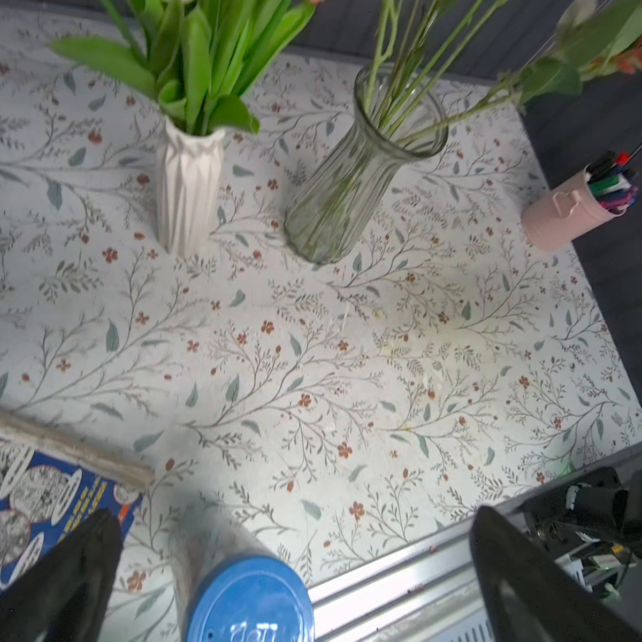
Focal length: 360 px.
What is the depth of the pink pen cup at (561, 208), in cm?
58.2
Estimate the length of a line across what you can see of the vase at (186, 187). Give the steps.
Actual span ≈ 5.4 cm
Edge pixels: (157, 185), (216, 191)
Span in pixels = √((216 - 157)² + (191 - 185)²) = 59 px
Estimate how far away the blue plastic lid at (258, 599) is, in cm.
18.9
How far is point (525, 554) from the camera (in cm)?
7.5
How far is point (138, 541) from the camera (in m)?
0.342
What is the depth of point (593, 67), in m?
0.240
